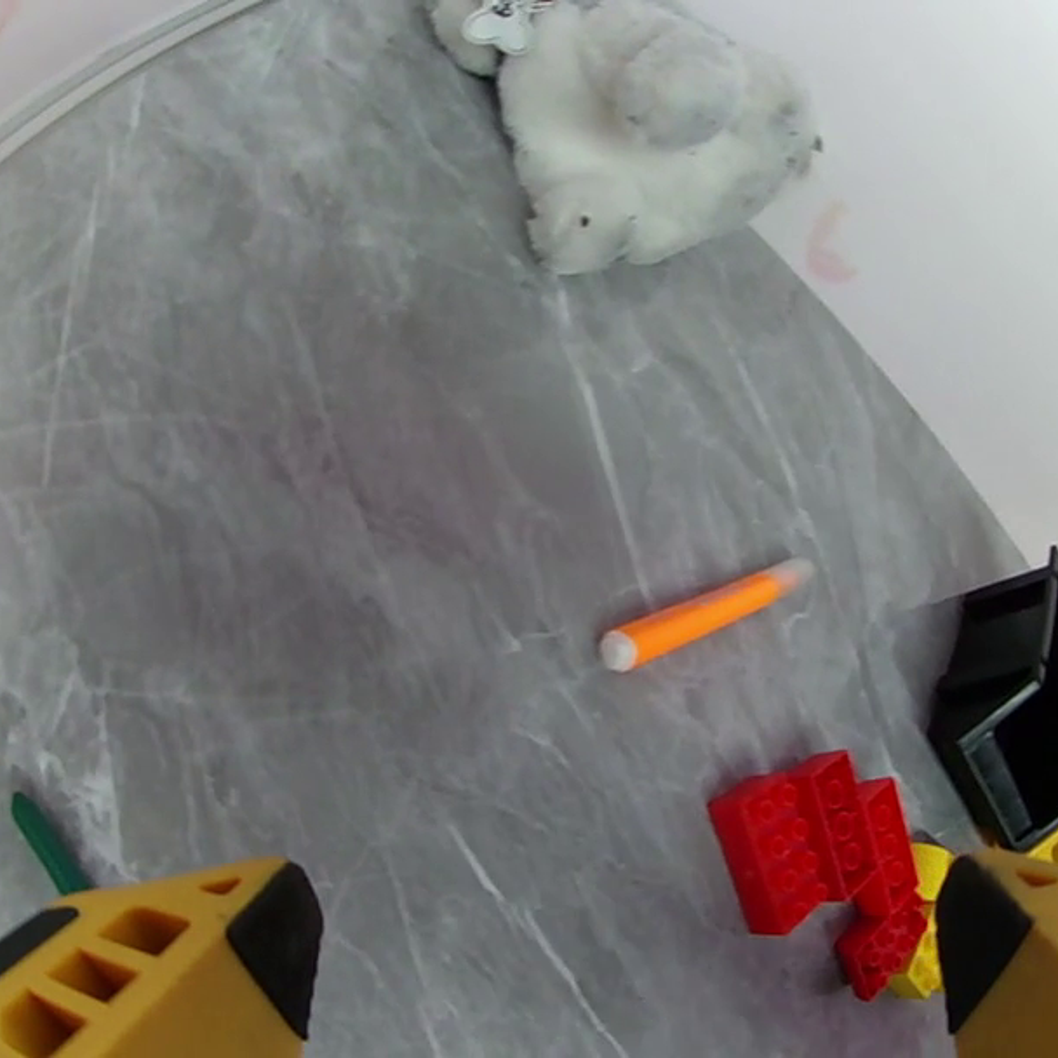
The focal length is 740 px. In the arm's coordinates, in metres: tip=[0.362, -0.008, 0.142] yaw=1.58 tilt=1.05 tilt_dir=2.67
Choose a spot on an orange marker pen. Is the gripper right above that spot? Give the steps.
Orange marker pen: at (707, 615)
Going straight down, the gripper lands at: (340, 852)
Offset right in the image ≈ 0.138 m
Offset up in the image ≈ 0.098 m
Image right, in the arm's axes = (cos(yaw), sin(yaw)) = (cos(1.58), sin(1.58)) = (-0.009, 1.000)
Image up, in the arm's axes = (-sin(yaw), cos(yaw)) = (-1.000, -0.009)
Move = offset right × image right + offset up × image up = 0.138 × (-0.009, 1.000) + 0.098 × (-1.000, -0.009) = (-0.099, 0.137) m
Goal = tip + move = (0.362, -0.008) + (-0.099, 0.137) = (0.263, 0.129) m
Length of the move = √((-0.099)² + 0.137²) = 0.169 m
Lined up (within 0.02 m)? 0.169 ≥ 0.02, so no
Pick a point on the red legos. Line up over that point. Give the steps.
Red legos: at (816, 844)
Going straight down, the gripper lands at: (340, 852)
Offset right in the image ≈ 0.199 m
Offset up in the image ≈ 0.003 m
Image right, in the arm's axes = (cos(yaw), sin(yaw)) = (cos(1.58), sin(1.58)) = (-0.009, 1.000)
Image up, in the arm's axes = (-sin(yaw), cos(yaw)) = (-1.000, -0.009)
Move = offset right × image right + offset up × image up = 0.199 × (-0.009, 1.000) + 0.003 × (-1.000, -0.009) = (-0.005, 0.199) m
Goal = tip + move = (0.362, -0.008) + (-0.005, 0.199) = (0.357, 0.191) m
Length of the move = √((-0.005)² + 0.199²) = 0.199 m
Lined up to begin with (within 0.02 m)? 0.199 ≥ 0.02, so no
